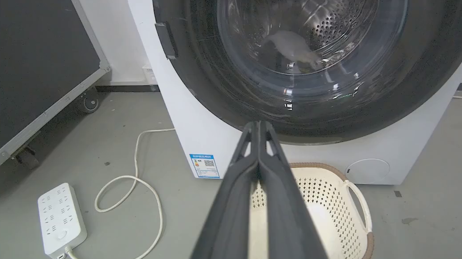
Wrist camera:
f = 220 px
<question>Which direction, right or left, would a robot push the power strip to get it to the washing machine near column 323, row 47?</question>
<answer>right</answer>
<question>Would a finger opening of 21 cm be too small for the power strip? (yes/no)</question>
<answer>no</answer>
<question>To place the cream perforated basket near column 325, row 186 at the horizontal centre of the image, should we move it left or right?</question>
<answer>left</answer>
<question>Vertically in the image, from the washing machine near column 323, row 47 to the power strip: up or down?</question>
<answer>down</answer>
